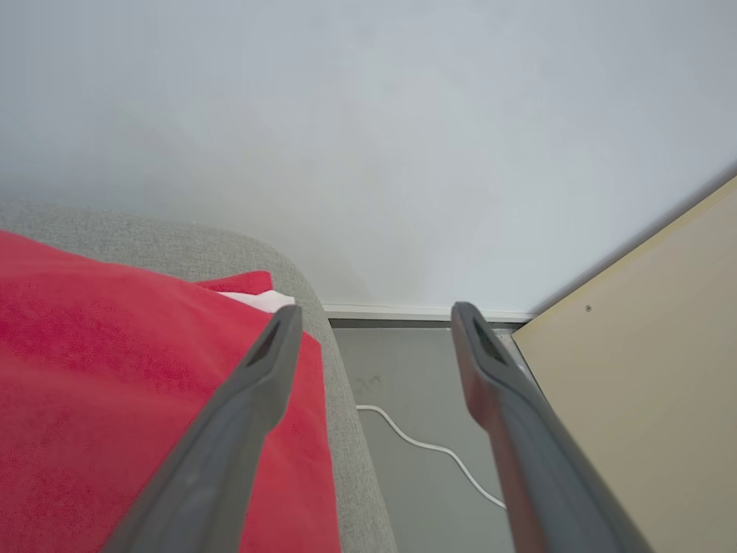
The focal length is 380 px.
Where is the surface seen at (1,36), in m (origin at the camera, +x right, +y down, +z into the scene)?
(-0.252, -0.165, 0.267)

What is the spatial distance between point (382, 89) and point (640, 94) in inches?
12.05

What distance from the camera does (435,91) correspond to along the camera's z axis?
381 mm

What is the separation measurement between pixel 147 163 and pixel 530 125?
398 millimetres

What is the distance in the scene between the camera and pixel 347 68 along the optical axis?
1.139ft

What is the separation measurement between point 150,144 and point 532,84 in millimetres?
375

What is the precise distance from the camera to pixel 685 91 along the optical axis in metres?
0.431

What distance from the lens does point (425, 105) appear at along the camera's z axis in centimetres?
39.0

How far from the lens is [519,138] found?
1.451 feet

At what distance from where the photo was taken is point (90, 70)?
0.975 ft

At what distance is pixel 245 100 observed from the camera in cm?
34.4

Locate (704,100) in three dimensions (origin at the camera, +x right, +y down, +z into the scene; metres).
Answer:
(0.415, -0.219, 0.448)

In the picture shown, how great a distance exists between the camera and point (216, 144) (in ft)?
1.198

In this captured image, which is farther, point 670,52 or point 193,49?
point 670,52

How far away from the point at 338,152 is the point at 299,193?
0.063 meters

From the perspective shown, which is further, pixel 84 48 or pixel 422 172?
pixel 422 172

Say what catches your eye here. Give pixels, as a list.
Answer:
- white cable [428, 446]
- beige panel [727, 345]
- floor [421, 369]
